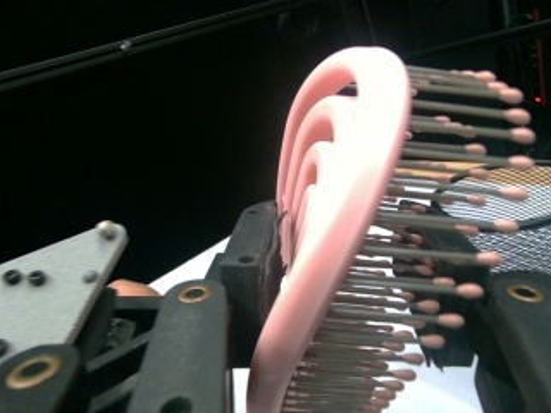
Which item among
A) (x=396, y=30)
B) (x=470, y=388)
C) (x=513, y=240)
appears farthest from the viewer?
(x=396, y=30)

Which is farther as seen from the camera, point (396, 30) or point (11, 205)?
point (396, 30)

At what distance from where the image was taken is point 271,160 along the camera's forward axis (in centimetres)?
135.2

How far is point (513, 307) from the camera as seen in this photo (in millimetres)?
63

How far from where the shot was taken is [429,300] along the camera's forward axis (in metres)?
0.079

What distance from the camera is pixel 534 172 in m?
0.229

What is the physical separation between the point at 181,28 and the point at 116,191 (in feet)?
1.620

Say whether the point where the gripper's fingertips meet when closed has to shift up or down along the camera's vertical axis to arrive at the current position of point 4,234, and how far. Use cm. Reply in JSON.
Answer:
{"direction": "down", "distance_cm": 6.1}

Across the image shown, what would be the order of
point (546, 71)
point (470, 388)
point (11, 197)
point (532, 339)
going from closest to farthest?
point (532, 339) → point (470, 388) → point (11, 197) → point (546, 71)

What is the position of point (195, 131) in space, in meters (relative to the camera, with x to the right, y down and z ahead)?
(-0.246, -0.232, 1.182)

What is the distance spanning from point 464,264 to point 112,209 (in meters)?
1.123

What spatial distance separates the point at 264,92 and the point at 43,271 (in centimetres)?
124.4

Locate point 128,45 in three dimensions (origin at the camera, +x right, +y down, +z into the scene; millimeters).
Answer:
(-383, -421, 1008)

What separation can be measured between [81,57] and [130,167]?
11.74 inches

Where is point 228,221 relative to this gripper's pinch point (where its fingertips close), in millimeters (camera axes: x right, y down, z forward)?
(-177, 41, 1183)

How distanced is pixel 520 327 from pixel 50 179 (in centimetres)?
112.1

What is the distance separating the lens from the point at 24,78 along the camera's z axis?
91.6 cm

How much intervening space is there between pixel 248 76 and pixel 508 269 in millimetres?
1176

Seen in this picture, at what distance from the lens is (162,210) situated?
1162 millimetres

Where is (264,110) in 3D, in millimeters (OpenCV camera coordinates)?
(-37, -331, 1304)

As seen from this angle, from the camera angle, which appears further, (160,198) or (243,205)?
(243,205)

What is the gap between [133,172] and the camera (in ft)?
3.604

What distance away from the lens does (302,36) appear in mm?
1333

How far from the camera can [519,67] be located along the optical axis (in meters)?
1.657

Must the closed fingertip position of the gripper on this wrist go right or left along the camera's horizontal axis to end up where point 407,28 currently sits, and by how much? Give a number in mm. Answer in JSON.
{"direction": "right", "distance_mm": 418}

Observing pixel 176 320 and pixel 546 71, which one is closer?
pixel 176 320

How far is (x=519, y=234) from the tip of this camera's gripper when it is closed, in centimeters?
13.2
